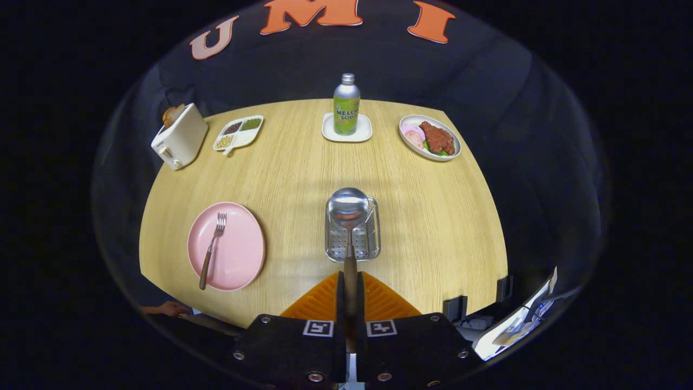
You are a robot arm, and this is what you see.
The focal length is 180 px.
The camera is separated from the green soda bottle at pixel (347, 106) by thirty-four centimetres.
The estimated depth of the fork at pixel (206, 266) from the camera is twenty-five centimetres.
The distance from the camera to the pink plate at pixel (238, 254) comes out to twenty-nine centimetres.
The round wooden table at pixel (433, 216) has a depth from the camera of thirty-five centimetres.
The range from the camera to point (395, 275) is twenty-nine centimetres.
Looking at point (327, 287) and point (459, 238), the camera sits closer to point (327, 287).
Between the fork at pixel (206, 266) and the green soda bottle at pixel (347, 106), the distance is fifty centimetres.
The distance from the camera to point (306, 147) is forty-three centimetres.
